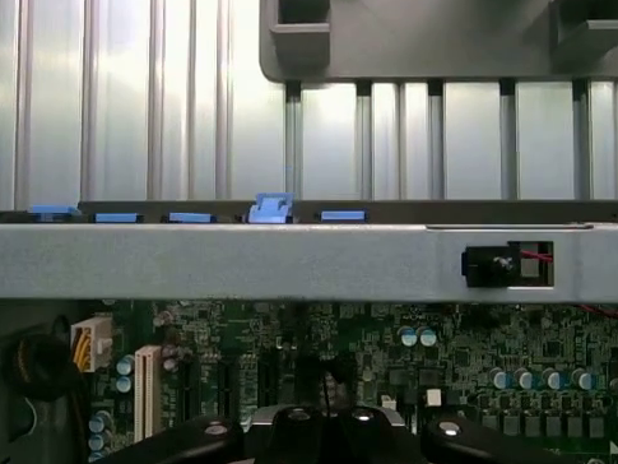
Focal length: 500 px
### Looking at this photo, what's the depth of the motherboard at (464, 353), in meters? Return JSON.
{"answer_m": 0.256}

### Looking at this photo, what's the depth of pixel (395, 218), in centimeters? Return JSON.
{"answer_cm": 26.1}

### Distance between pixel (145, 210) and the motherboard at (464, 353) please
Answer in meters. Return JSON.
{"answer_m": 0.182}

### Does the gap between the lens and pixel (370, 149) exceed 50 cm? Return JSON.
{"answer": false}

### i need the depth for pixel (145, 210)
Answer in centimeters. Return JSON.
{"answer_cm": 26.7}

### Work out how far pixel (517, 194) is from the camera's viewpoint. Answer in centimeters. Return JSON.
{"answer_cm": 27.6}

